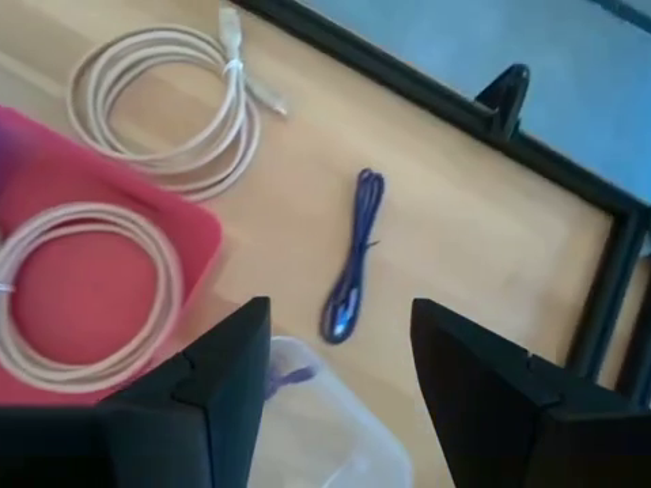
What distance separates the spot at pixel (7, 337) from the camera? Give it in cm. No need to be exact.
Around 31 centimetres.
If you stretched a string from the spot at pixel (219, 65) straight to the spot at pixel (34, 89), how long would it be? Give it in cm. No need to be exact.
Straight line: 15 centimetres.
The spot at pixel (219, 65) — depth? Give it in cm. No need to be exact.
It's 39 centimetres away.
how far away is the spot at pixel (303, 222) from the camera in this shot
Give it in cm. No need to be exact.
38 centimetres or so.
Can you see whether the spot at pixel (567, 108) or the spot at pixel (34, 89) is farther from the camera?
The spot at pixel (567, 108) sits farther back.
